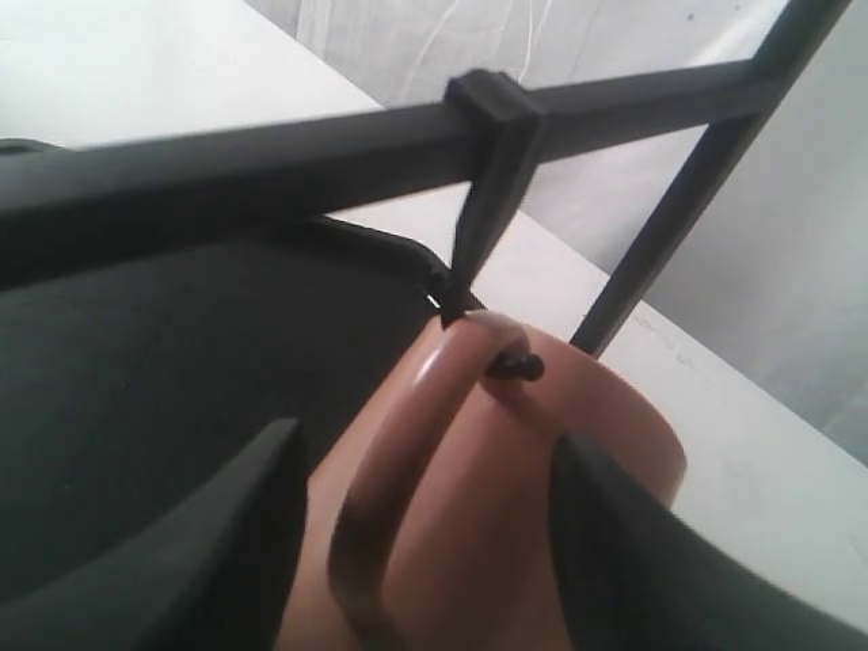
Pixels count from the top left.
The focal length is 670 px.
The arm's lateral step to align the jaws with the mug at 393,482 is 6 millimetres to the left.
